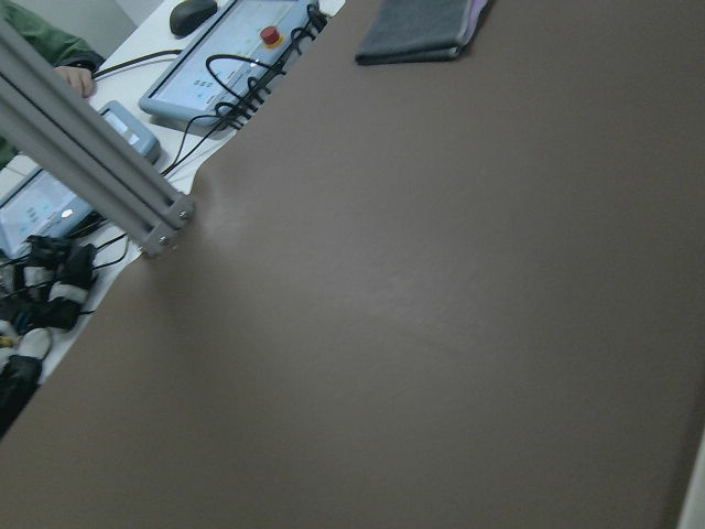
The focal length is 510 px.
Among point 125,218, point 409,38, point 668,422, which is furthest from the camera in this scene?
point 409,38

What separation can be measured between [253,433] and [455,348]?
15.3cm

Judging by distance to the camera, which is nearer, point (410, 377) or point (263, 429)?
point (410, 377)

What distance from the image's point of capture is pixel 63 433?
432 millimetres

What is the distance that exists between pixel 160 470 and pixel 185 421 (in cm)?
3.7

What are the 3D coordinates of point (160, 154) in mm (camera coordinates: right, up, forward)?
(-297, 174, 791)

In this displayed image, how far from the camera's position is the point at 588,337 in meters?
0.307

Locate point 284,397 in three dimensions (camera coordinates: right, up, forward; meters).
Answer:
(-0.049, -0.093, 0.366)

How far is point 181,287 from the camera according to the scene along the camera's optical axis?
46.8 centimetres

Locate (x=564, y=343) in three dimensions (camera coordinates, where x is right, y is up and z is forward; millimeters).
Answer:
(128, -46, 310)

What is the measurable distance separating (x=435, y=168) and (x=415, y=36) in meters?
0.175

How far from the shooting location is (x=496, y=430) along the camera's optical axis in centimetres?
29.9

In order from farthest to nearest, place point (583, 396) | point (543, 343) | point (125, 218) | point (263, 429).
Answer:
point (125, 218), point (263, 429), point (543, 343), point (583, 396)

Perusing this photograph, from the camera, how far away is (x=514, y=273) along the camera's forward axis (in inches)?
13.70

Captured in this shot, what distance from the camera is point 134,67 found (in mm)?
1018

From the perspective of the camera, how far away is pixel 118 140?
1.462ft

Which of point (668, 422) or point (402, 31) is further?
point (402, 31)

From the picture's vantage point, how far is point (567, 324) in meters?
0.315

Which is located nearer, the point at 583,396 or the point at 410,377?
the point at 583,396

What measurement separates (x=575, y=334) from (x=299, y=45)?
573 mm

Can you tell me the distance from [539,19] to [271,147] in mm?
284

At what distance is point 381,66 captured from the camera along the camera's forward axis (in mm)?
530

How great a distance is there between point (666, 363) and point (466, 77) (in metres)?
0.304
